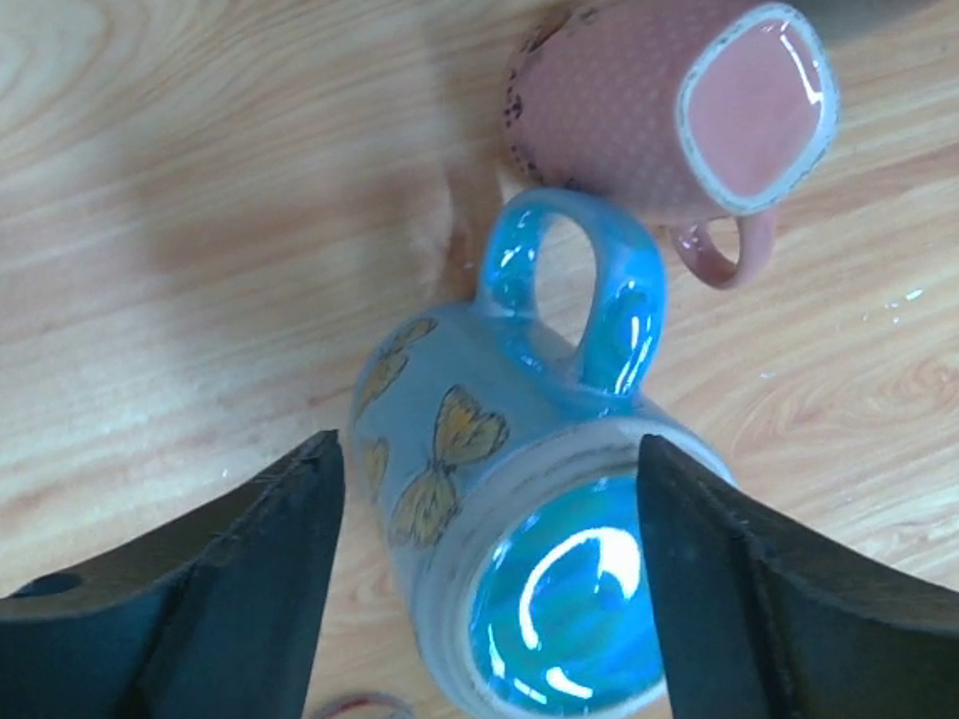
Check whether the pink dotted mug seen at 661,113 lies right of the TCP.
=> Yes.
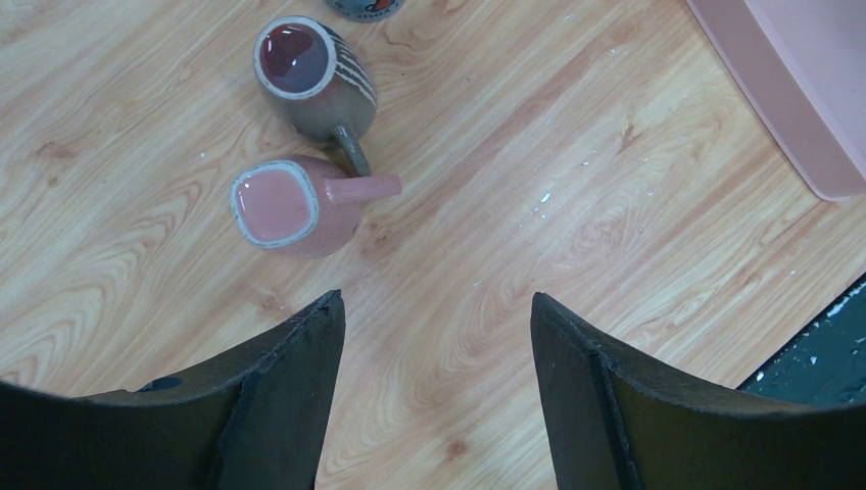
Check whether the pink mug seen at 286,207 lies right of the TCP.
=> No.
